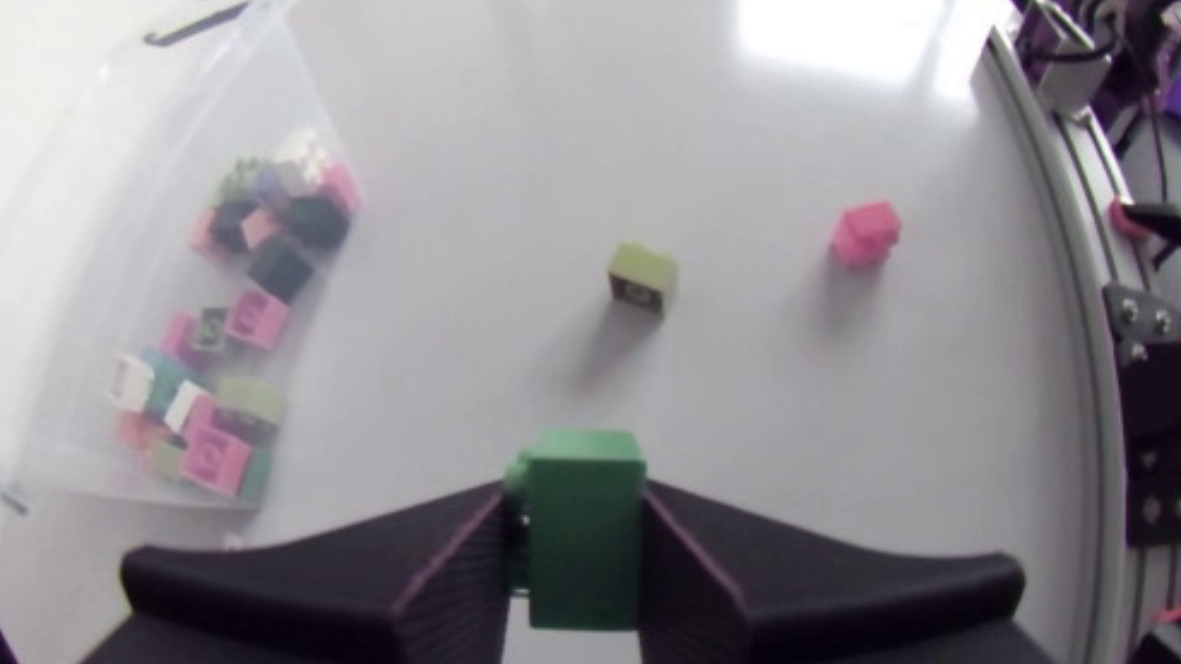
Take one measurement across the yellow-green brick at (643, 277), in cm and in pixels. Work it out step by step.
Physical size: about 3.4 cm
Opposite edges: (608, 265), (674, 289)
Size in the image = sqrt((674 - 608)^2 + (289 - 265)^2) = 70 px
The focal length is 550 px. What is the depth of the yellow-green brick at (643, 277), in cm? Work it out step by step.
Distance from the camera = focal length * physical size / size in the image = 550 * 3.4 / 70 = 26.7 cm
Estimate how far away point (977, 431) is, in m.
0.234
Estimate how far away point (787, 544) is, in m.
0.061
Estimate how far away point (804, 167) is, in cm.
31.4
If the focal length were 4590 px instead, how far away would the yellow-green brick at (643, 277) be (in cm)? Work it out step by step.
Distance from the camera = focal length * physical size / size in the image = 4590 * 3.4 / 70 = 222.9 cm
